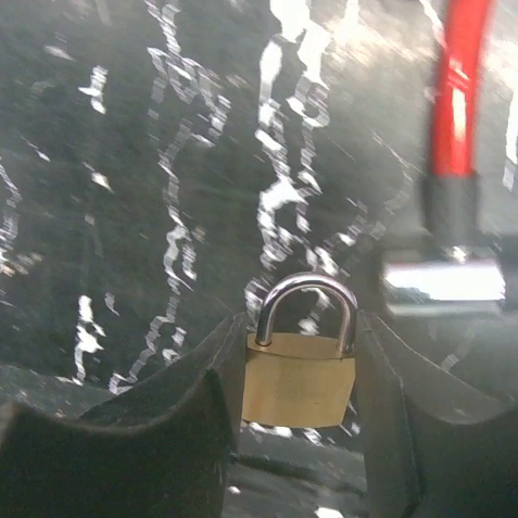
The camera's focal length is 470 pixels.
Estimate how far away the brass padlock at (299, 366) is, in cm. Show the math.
Physical size ≈ 4.9 cm
Edges: (296, 426), (306, 274)
Size in the image = sqrt((306 - 296)^2 + (426 - 274)^2) = 152 px
Distance from the camera = focal length * physical size / size in the image = 470 * 4.9 / 152 = 15.2 cm
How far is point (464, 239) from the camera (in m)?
0.16
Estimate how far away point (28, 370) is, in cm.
21.9
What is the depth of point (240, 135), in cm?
17.9
